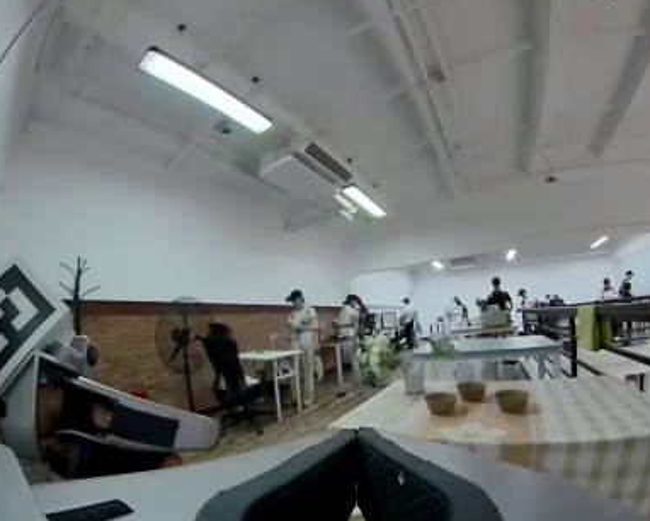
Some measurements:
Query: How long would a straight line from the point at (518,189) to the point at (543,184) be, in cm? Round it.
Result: 46 centimetres
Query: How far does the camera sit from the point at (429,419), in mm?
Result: 611 millimetres
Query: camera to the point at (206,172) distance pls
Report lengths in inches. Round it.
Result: 132 inches
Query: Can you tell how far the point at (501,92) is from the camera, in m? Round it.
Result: 2.46 metres
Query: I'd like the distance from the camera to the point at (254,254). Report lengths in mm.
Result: 3763 millimetres
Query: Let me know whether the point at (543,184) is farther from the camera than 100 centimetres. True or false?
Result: true
